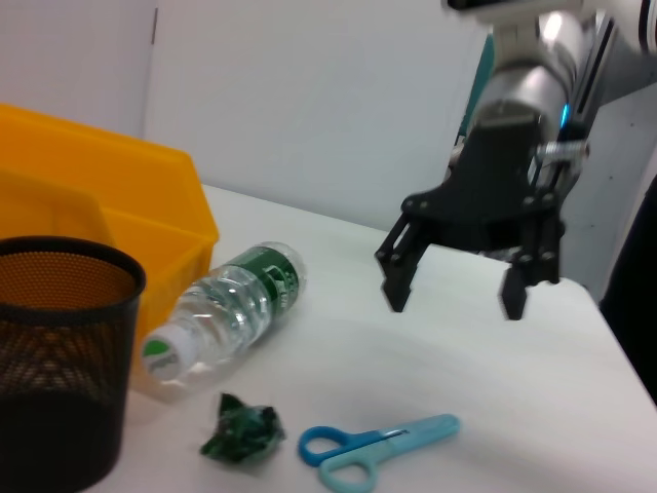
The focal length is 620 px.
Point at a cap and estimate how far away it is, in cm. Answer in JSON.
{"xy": [169, 353], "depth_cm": 37.4}
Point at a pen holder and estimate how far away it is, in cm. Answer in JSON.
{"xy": [69, 292], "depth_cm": 34.0}
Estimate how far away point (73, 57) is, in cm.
63.1
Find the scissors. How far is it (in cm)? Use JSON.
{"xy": [365, 449], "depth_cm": 37.4}
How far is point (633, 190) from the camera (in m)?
1.924
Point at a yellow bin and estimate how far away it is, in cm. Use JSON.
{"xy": [58, 158], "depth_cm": 49.9}
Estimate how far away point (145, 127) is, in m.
0.841
